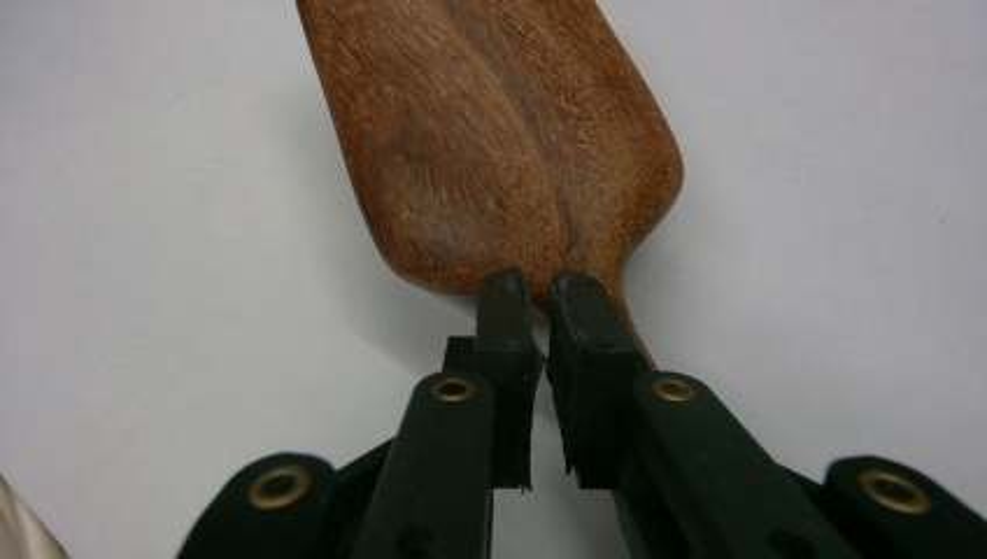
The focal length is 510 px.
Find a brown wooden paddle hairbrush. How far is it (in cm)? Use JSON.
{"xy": [513, 157], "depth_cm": 11.7}
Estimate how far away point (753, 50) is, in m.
0.188
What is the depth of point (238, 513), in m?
0.051
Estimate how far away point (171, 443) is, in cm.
13.4
